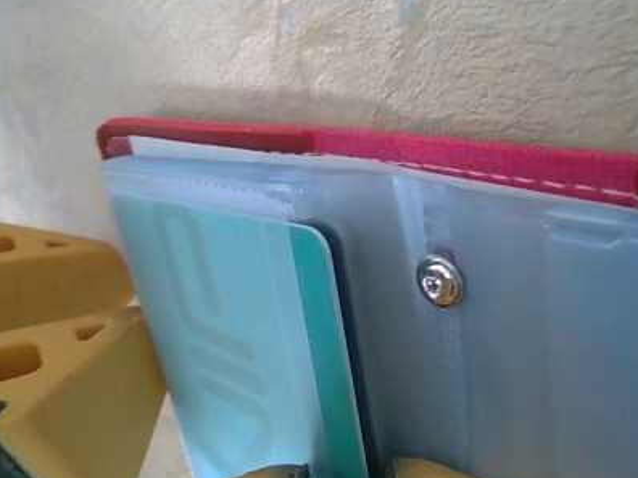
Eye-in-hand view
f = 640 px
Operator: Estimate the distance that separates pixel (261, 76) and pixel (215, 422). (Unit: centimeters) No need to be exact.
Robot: 6
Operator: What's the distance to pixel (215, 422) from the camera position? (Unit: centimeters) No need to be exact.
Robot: 12
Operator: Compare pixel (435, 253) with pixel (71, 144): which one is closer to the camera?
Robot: pixel (435, 253)
